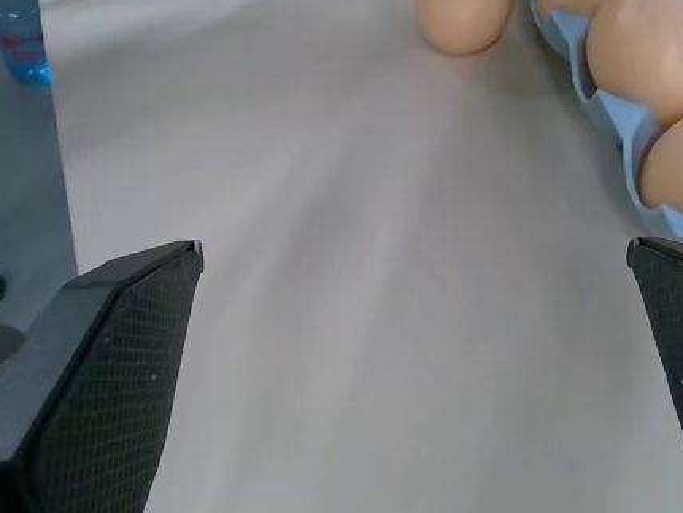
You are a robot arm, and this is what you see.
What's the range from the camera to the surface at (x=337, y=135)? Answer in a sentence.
The estimated depth of the surface at (x=337, y=135) from the camera is 24 cm.

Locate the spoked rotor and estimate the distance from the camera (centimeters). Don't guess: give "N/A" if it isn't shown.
N/A

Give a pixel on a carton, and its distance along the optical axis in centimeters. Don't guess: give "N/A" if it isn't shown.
(x=623, y=132), 18 cm

